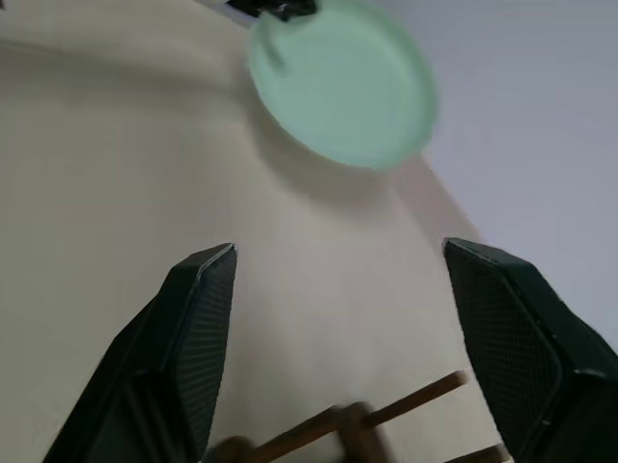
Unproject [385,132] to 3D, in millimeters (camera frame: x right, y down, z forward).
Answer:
(82, -100, 384)

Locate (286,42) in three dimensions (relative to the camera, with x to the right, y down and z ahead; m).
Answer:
(-0.017, -0.183, 0.367)

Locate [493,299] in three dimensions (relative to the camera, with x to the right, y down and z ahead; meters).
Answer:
(0.037, 0.013, 0.074)

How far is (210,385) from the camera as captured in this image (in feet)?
0.248

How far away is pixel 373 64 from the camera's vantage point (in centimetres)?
40.2

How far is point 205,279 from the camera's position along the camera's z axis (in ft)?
0.247

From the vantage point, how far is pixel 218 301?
0.083 metres

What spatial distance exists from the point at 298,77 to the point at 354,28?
0.298ft

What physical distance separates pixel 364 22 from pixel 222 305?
39.8 centimetres

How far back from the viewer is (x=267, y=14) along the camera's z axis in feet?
1.153

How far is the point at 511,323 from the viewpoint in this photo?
6.8 cm

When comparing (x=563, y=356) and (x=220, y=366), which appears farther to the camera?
(x=220, y=366)

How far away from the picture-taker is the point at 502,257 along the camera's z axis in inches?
3.15

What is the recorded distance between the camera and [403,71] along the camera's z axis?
0.409 meters

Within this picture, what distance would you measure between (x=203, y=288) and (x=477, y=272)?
57 mm

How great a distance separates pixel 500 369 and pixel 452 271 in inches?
1.18

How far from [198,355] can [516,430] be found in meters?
0.059

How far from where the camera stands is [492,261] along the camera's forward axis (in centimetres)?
7.6

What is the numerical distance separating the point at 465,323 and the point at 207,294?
60 mm
